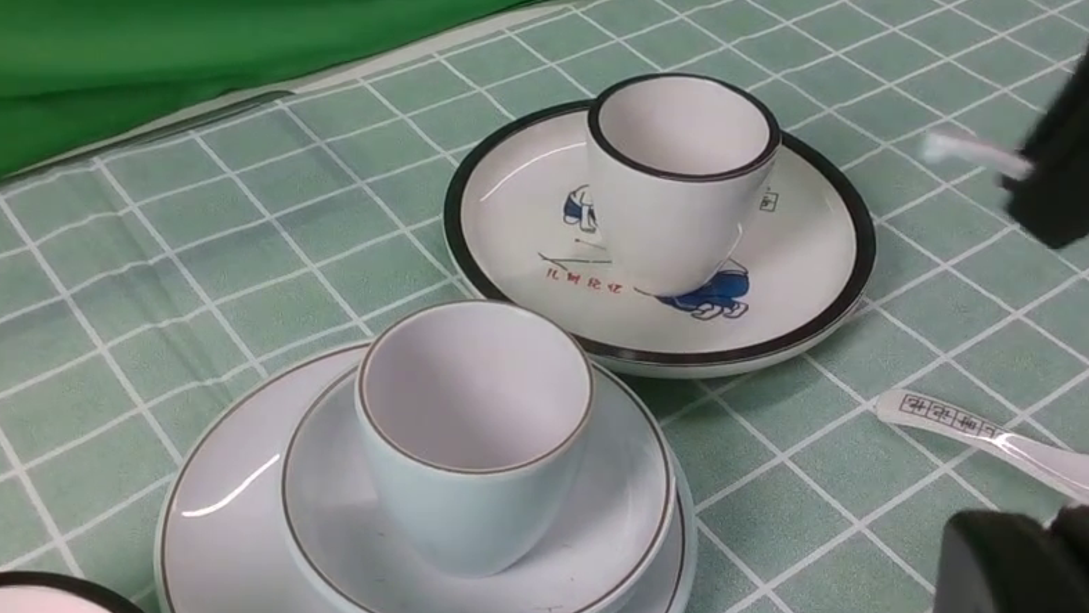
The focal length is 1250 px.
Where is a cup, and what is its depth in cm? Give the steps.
Location: (472, 383)
Endpoints: (475, 302), (475, 576)
Size in pixels = 576 - 302 = 274 px
Real size ≈ 8.9 cm
Distance = focal length · real size / size in pixels = 1250 · 8.9 / 274 = 40.6 cm
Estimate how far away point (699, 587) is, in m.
0.44
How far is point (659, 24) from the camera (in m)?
0.72
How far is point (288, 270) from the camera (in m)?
0.55
